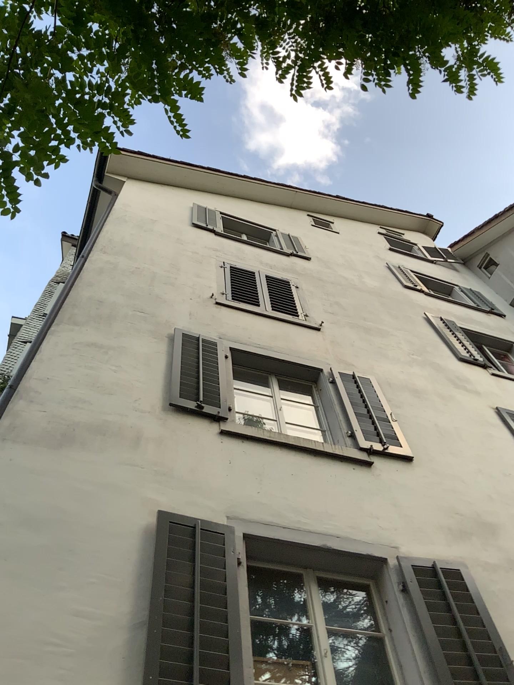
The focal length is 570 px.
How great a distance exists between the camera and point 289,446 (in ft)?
16.1

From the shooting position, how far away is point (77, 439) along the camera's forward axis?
4.16 metres

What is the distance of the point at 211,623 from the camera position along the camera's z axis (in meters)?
3.18

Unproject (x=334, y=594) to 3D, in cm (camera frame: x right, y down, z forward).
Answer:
(56, 185, 418)

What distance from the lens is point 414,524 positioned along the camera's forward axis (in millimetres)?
4523

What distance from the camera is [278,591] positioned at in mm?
4078

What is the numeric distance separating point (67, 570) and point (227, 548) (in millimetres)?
978

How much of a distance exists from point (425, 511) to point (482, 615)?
3.09 feet

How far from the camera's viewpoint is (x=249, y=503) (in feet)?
13.7

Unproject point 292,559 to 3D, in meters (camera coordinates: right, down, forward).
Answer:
(0.24, 1.53, 4.01)

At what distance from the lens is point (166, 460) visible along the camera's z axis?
4.27 m

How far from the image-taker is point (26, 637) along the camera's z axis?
9.47 ft

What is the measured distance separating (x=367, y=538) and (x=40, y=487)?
2.32m

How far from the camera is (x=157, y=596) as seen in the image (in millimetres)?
3250

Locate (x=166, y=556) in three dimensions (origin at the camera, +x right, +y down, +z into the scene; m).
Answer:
(-0.56, 1.31, 3.47)
